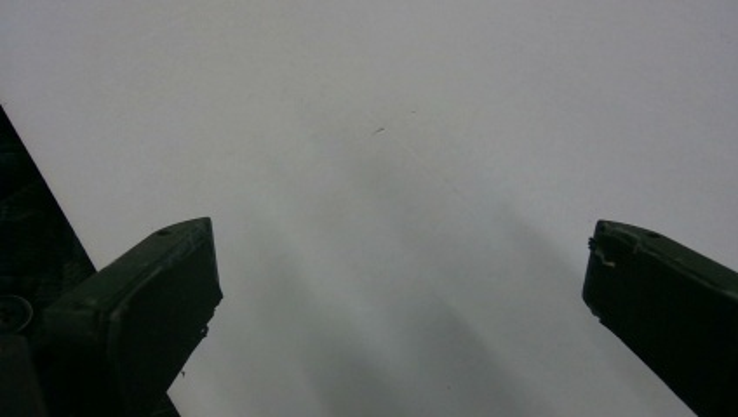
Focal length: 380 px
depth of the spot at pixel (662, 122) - 0.175 m.
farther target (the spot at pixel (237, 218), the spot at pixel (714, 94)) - The spot at pixel (714, 94).
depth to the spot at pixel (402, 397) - 0.124 m.
